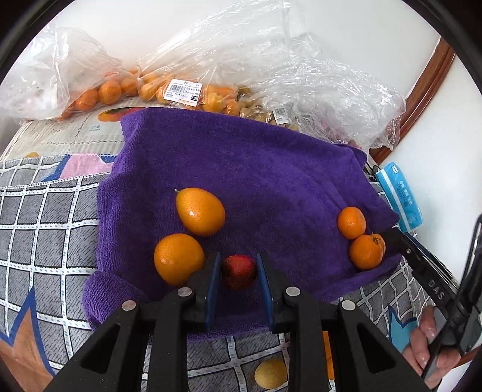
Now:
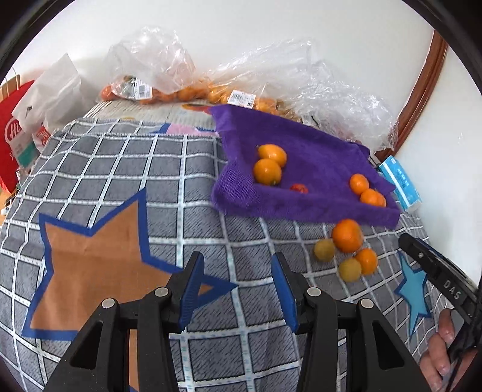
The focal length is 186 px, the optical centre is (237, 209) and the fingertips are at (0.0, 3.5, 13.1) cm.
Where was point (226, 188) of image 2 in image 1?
[93, 316]
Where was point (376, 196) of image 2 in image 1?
[373, 249]
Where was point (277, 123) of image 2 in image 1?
[229, 128]
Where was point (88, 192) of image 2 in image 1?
out of view
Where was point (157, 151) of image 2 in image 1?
[44, 218]
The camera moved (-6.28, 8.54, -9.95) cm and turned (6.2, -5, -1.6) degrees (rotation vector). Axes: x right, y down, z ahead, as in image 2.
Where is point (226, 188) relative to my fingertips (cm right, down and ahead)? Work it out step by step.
Same point in image 1: (93, 316)
Lens distortion: too large to triangulate
Estimated depth ≈ 16.7 cm
Right of the camera = (x - centre x) * depth / focal length = (226 - 237) * 16.7 / 186 = -1.0 cm
Down from the camera = (y - centre y) * depth / focal length = (188 - 209) * 16.7 / 186 = -1.9 cm
From the fingertips = (right, down, depth) - fingertips = (-1.0, -1.9, 16.7) - (0.0, 3.5, 13.1) = (-1.0, -5.4, 3.6) cm
Is that point where the fingertips would close? no
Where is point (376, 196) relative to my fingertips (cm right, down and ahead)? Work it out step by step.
Same point in image 1: (373, 249)
Lens distortion: too large to triangulate
Estimated depth ≈ 23.6 cm
Right of the camera ≈ 22.2 cm
Down from the camera ≈ -2.1 cm
From the fingertips = (right, down, depth) - fingertips = (22.2, -2.1, 23.6) - (0.0, 3.5, 13.1) = (22.2, -5.6, 10.5) cm
Is that point where the fingertips would close? no
